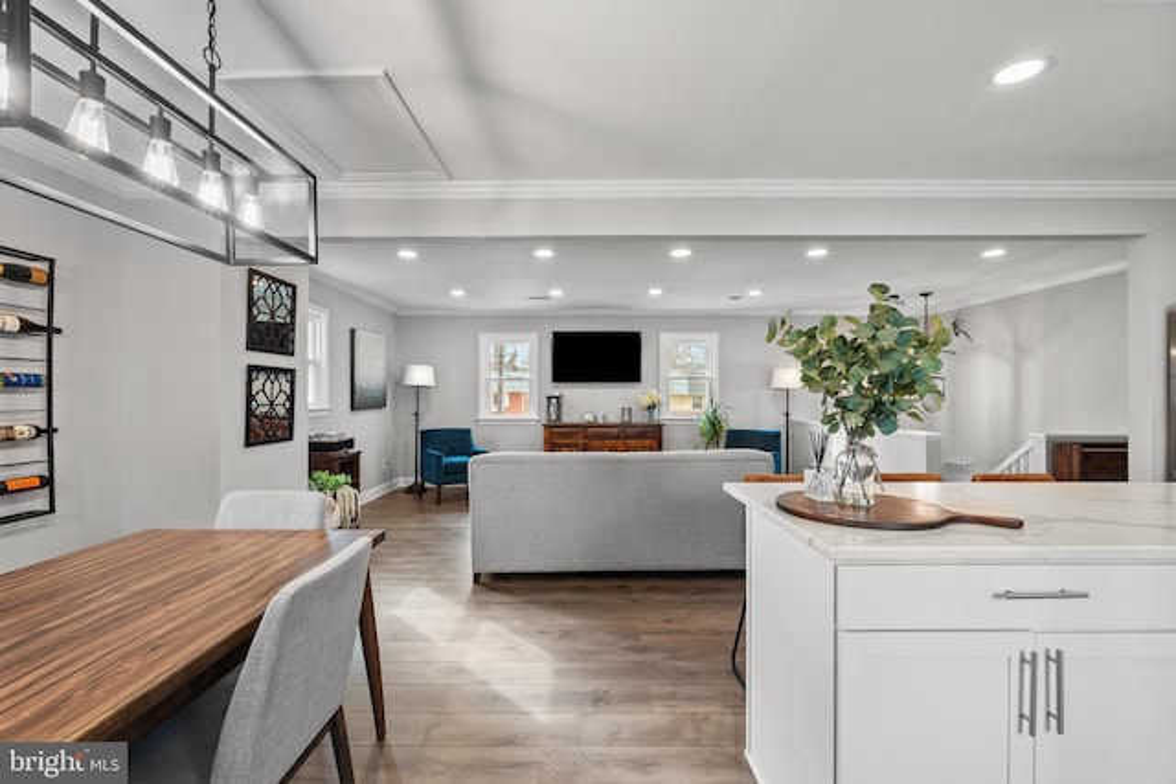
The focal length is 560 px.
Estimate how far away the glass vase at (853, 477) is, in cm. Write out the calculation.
Edges: (856, 438), (854, 508)
True size ≈ 19.4 cm
Size in the image = √((856 − 854)² + (508 − 438)²) = 70 px
Distance = focal length × true size / size in the image = 560 × 19.4 / 70 = 155.2 cm
